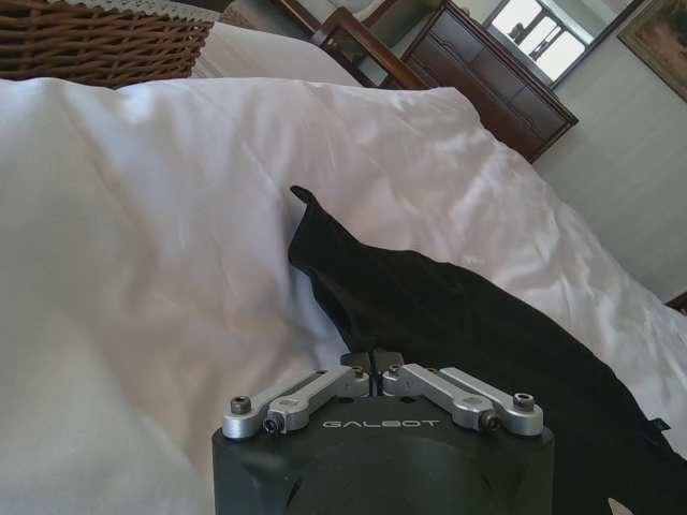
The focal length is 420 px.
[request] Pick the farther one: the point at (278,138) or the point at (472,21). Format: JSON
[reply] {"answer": "point at (472,21)"}
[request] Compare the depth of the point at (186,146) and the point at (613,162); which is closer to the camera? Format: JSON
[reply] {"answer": "point at (186,146)"}
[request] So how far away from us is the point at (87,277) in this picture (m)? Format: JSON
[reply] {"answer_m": 0.16}
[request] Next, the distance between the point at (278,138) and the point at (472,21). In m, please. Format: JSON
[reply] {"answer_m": 2.82}
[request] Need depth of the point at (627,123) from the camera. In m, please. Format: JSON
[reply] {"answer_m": 2.88}
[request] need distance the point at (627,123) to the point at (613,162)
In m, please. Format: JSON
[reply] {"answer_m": 0.26}
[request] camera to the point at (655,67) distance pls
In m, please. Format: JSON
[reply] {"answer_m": 2.71}
